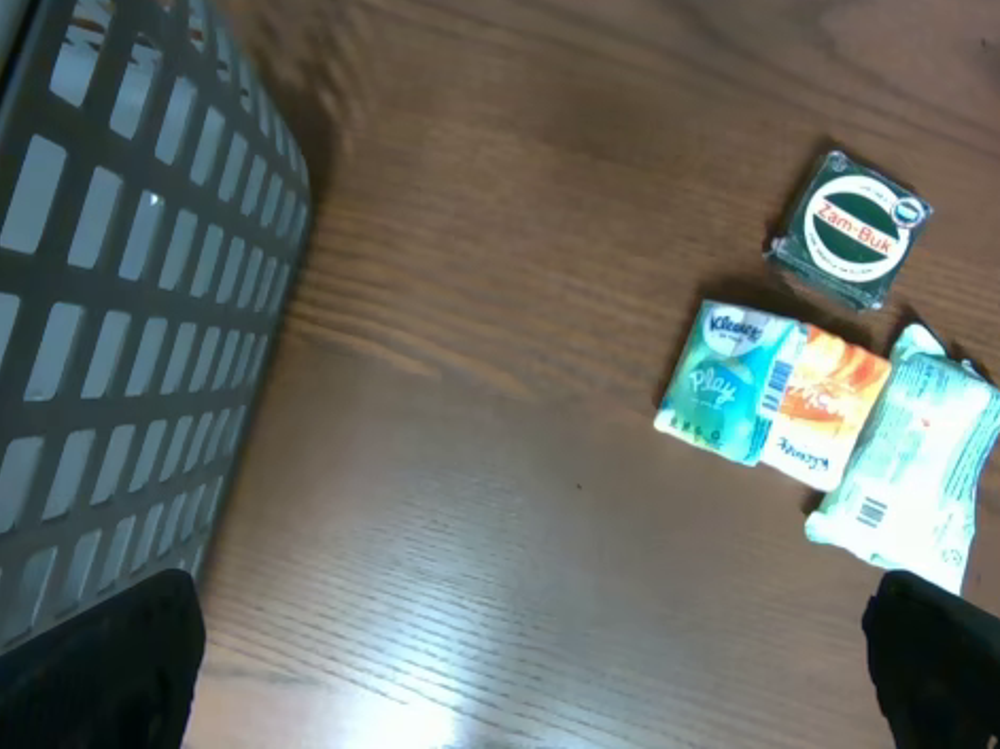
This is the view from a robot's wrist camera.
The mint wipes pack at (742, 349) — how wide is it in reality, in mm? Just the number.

53

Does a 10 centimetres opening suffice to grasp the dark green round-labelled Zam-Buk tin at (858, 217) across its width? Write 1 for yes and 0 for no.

1

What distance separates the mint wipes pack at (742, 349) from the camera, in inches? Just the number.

13.5

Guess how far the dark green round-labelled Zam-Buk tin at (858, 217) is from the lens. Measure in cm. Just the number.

36.0

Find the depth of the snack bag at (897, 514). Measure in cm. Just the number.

34.8

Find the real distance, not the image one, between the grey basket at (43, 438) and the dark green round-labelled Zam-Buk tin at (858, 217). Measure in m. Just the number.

0.365

